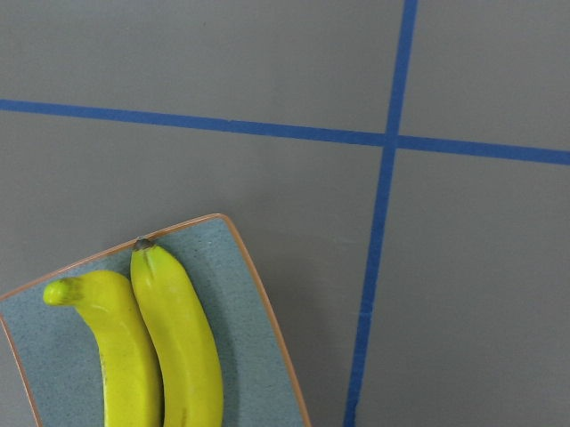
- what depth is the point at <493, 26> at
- 30.6cm
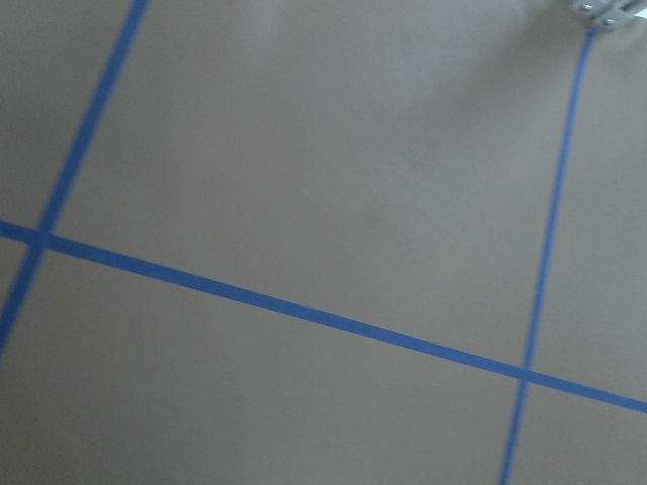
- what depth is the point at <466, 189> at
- 40.2cm
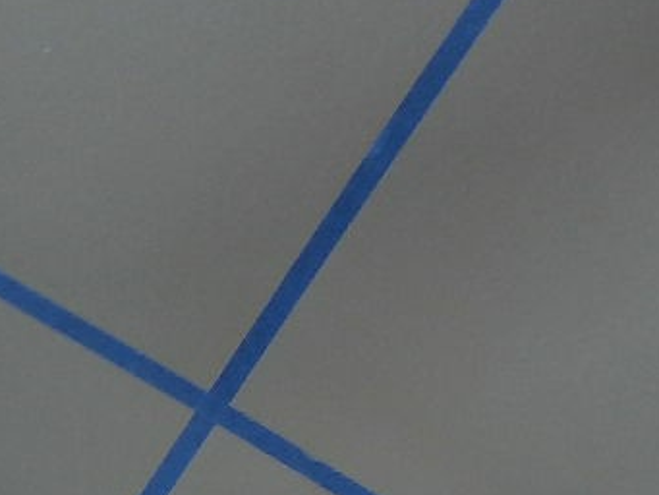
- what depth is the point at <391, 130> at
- 34.6cm
